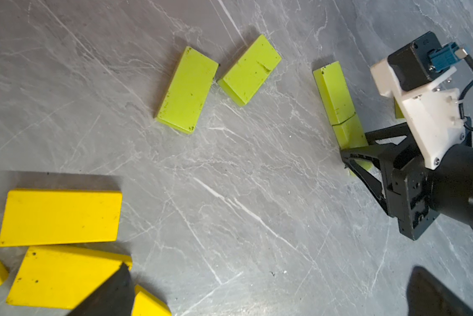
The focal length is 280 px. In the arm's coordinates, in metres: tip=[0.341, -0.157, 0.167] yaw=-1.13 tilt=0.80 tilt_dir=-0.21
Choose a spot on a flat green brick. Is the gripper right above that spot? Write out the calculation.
Flat green brick: at (187, 88)
Going straight down, the gripper lands at: (170, 216)
Offset right in the picture ≈ 0.005 m
Offset up in the picture ≈ 0.094 m
Picture right, in the arm's axes = (cos(yaw), sin(yaw)) = (cos(-1.13), sin(-1.13)) = (0.427, -0.904)
Picture up, in the arm's axes = (-sin(yaw), cos(yaw)) = (0.904, 0.427)
Move = offset right × picture right + offset up × picture up = 0.005 × (0.427, -0.904) + 0.094 × (0.904, 0.427) = (0.087, 0.036) m
Goal = tip + move = (0.341, -0.157) + (0.087, 0.036) = (0.428, -0.121) m
Distance to move = √(0.087² + 0.036²) = 0.094 m
Lined up (within 0.02 m)? 0.094 ≥ 0.02, so no
